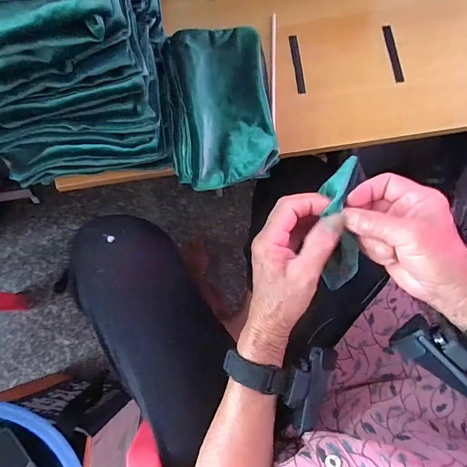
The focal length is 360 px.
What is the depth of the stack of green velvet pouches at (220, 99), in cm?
37.4
